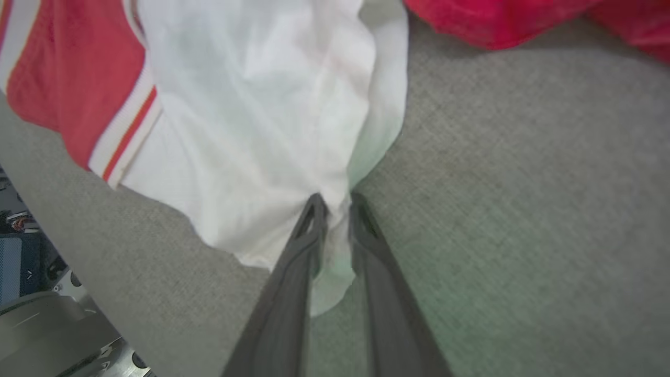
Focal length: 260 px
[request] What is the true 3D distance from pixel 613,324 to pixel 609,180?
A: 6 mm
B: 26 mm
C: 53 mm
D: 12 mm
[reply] C
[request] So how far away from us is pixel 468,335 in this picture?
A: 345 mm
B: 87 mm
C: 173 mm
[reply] B
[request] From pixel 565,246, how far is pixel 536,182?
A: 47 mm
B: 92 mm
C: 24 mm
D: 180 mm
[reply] C
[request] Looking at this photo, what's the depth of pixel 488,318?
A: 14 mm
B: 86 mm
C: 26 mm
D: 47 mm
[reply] B
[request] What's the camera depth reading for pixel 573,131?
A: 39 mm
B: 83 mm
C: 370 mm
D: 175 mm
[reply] B
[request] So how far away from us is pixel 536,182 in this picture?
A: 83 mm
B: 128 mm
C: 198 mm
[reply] A
